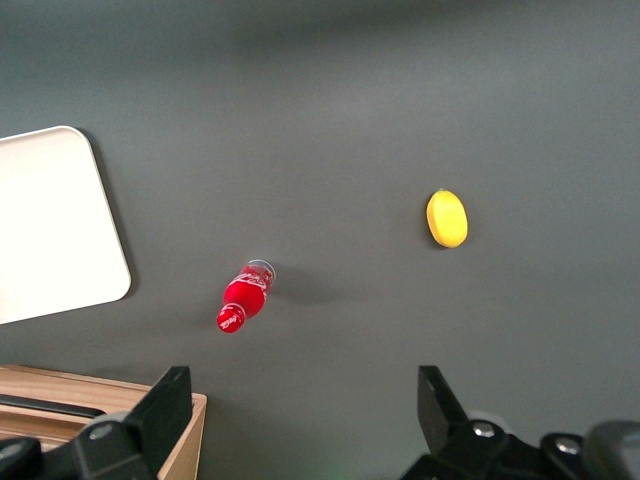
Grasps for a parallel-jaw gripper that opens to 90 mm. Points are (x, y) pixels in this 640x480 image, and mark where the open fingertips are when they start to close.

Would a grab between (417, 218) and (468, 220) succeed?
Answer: Yes

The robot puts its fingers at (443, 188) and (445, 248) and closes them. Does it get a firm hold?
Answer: Yes

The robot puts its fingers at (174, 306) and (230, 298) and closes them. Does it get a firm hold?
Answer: No

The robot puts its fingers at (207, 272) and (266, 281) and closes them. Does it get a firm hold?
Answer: No

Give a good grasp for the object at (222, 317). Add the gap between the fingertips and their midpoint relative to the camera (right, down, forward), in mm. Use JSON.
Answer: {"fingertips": [[205, 311], [263, 316]], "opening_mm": 68, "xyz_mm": [-104, 86, 447]}

